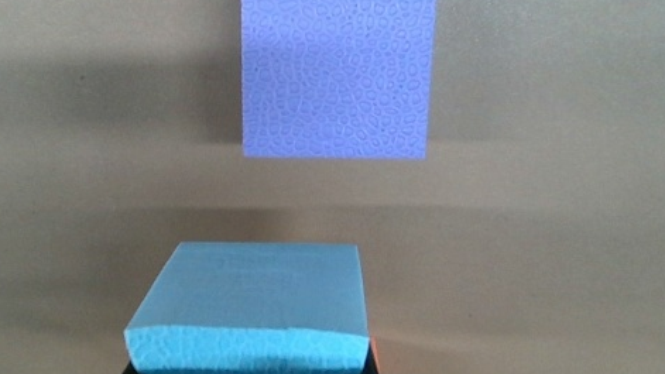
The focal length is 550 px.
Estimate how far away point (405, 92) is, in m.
0.17
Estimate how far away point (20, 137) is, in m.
0.24
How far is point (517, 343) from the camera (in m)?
0.26
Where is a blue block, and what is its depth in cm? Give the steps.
Position in the image: (247, 336)
Opposite edges: (139, 371), (360, 371)
Size in the image = 360 - 139 = 221 px
Actual size ≈ 5.4 cm
Distance = focal length * actual size / size in the image = 550 * 5.4 / 221 = 13.4 cm
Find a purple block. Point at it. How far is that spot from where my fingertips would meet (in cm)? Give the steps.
Where the fingertips would meet: at (256, 362), depth ≈ 16.4 cm
Purple block: at (338, 41), depth ≈ 16.2 cm
Ahead = object depth - fingertip depth = 16.2 - 16.4 = -0.2 cm
Right of the fingertips ≈ 2.4 cm
Down from the fingertips ≈ -9.6 cm
Total distance = sqrt(ahead^2 + right^2 + down^2) = sqrt((-0.2)^2 + 2.4^2 + (-9.6)^2) = 9.9 cm
